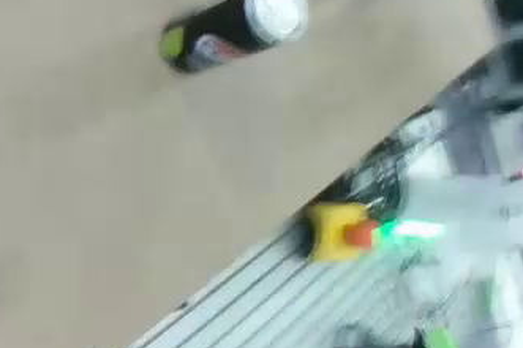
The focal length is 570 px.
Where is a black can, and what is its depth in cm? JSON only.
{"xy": [233, 29], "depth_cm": 44.5}
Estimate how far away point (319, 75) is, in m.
0.647
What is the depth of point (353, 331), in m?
0.838
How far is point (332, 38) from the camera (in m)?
0.659
